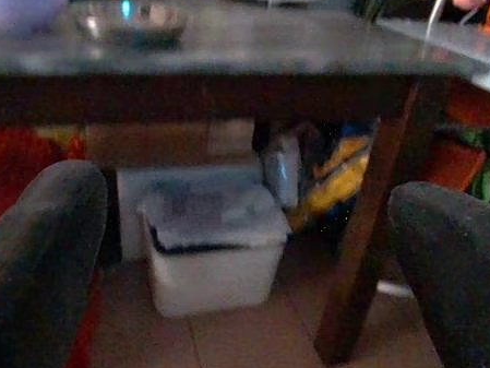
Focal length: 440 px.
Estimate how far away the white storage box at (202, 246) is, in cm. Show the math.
Actual size ≈ 31.5 cm
Endpoints: (148, 255), (288, 234)
Apparent size = √((288 - 148)² + (255 - 234)²) = 142 px
Depth = focal length × actual size / apparent size = 440 × 31.5 / 142 = 97.6 cm
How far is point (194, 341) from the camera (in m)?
1.024
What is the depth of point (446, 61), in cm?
63.7
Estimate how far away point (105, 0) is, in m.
0.797
